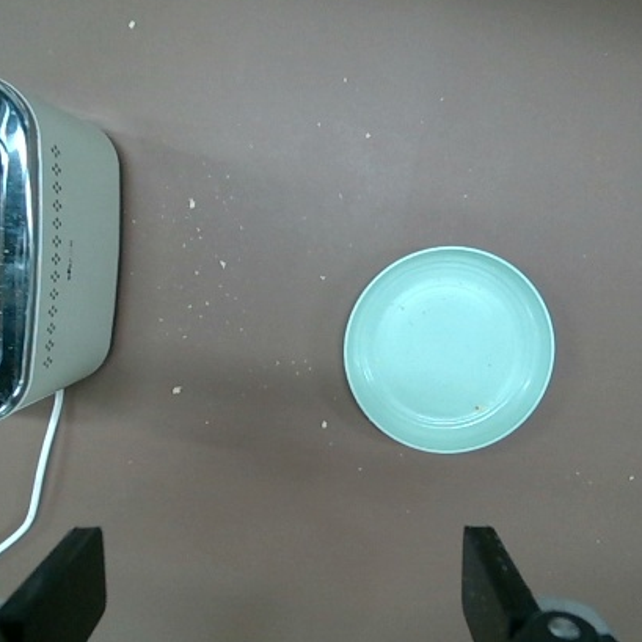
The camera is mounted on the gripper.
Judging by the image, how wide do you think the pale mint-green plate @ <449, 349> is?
I'd estimate 0.198 m.
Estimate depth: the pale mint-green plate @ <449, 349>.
Somewhere near 0.589 m.
